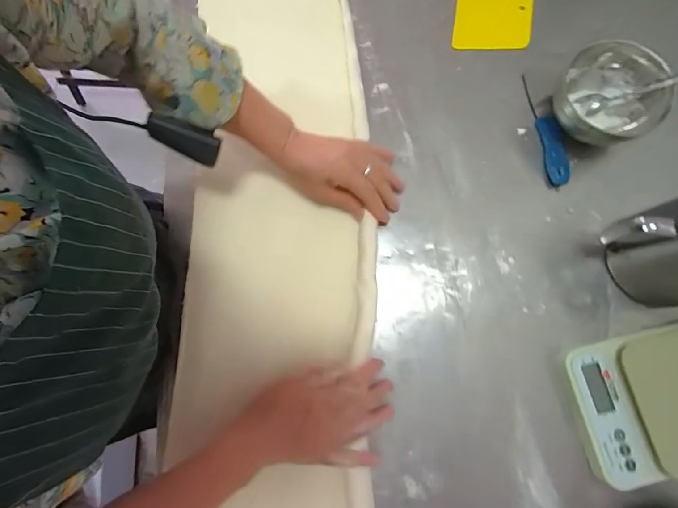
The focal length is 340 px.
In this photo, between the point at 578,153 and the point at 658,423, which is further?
the point at 578,153

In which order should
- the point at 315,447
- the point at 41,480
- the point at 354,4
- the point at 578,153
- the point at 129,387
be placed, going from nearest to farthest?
the point at 41,480 → the point at 129,387 → the point at 315,447 → the point at 578,153 → the point at 354,4

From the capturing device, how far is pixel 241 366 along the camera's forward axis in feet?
1.269

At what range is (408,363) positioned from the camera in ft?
1.333

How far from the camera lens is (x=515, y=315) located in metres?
0.410

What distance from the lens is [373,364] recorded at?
0.375 meters

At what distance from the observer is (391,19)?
508mm

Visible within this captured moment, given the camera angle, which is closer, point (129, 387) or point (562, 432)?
point (129, 387)

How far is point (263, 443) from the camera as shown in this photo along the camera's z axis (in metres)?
0.320

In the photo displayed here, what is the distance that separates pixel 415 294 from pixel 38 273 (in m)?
0.350

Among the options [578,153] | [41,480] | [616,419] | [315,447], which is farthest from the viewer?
[578,153]

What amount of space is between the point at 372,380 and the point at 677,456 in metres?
0.320

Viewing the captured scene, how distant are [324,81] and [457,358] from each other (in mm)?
412

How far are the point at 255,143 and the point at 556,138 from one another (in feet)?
1.274

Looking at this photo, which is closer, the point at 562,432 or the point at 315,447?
the point at 315,447

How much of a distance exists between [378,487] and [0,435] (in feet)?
1.175

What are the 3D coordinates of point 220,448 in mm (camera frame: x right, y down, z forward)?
(-109, 179, 313)

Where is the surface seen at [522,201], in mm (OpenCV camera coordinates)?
(240, -70, 448)

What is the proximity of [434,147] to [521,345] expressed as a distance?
0.886 feet

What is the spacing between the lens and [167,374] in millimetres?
388

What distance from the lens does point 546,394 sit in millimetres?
388

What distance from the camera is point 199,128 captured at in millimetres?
341

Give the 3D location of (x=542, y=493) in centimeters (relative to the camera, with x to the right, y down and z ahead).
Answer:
(22.3, 26.3, 37.4)
